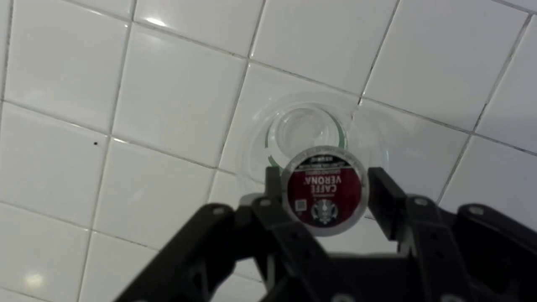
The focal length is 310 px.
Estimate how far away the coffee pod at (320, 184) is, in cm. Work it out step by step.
Actual span ~ 4.9 cm
Edges: (290, 160), (360, 216)
Span in the image = sqrt((360 - 290)**2 + (216 - 160)**2) = 90 px
Depth = focal length * actual span / span in the image = 310 * 4.9 / 90 = 16.9 cm
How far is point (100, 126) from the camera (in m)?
0.313
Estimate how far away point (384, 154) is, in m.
0.307
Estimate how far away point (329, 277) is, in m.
0.077
